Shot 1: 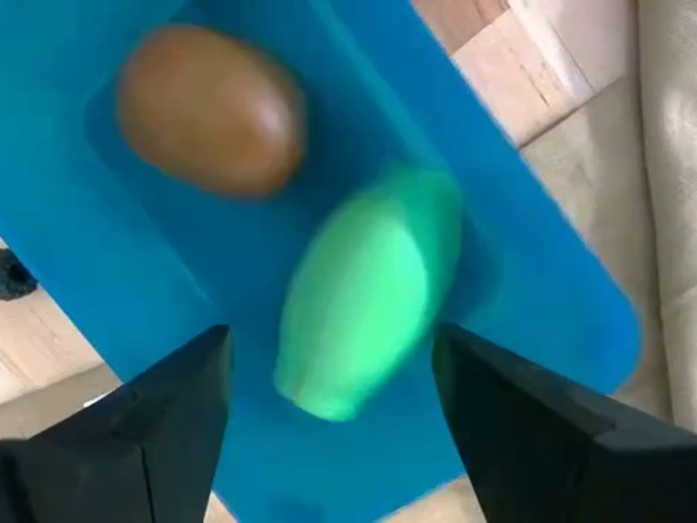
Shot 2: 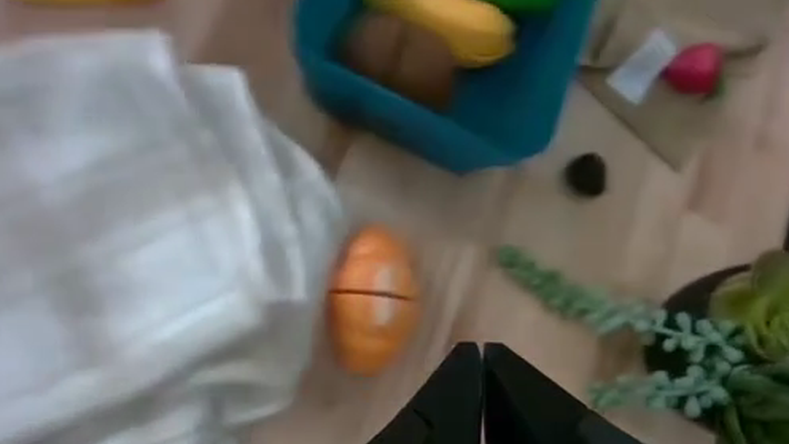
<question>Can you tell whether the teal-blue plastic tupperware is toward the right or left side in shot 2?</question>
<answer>Right.</answer>
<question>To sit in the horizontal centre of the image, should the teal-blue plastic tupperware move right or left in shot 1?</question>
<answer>Right.</answer>
